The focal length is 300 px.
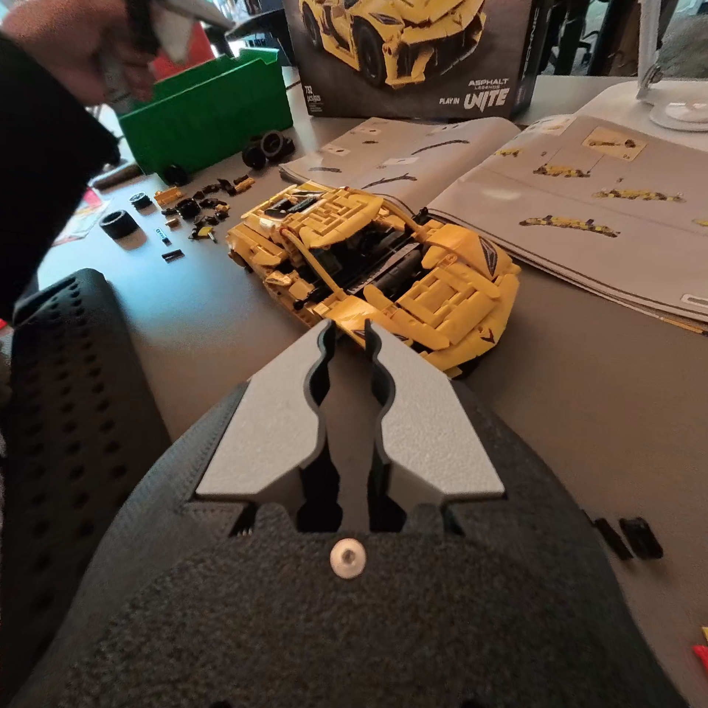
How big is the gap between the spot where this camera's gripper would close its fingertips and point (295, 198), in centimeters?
19.4

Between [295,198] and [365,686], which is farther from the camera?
[295,198]

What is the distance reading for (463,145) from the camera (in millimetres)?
335

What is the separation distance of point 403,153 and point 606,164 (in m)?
0.220

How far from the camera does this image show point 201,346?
0.269 meters

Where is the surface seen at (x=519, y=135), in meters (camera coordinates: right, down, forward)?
(0.175, -0.231, 0.315)

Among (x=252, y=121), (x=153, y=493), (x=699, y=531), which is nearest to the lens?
(x=153, y=493)

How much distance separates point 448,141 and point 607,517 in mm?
392

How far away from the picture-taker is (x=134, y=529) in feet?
0.188

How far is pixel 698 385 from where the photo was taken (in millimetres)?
162

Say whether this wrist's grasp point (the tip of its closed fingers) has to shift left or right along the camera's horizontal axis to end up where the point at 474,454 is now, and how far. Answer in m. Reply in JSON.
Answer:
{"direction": "right", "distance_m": 0.030}

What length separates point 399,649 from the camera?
1.59 inches

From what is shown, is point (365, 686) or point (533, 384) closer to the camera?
point (365, 686)

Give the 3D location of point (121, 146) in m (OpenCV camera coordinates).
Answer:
(-0.592, -0.528, 0.757)

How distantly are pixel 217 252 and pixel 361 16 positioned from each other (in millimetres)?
389

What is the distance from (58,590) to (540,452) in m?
0.261

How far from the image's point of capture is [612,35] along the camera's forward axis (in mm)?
1029

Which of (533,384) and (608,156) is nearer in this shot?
(533,384)

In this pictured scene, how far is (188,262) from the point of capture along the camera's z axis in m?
0.360

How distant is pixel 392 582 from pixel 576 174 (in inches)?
14.35

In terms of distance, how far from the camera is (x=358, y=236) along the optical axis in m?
0.232

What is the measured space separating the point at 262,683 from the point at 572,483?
0.546 ft

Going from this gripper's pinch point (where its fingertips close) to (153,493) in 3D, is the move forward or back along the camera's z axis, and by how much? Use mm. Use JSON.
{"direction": "back", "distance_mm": 89}

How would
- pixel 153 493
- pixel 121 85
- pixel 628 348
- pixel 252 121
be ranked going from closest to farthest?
pixel 153 493 → pixel 628 348 → pixel 121 85 → pixel 252 121

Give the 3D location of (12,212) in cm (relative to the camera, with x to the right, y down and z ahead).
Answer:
(-30.0, -12.4, 26.1)

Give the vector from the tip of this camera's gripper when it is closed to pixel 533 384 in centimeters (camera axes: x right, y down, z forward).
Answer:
(11.1, 3.4, 3.1)

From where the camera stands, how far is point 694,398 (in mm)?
159
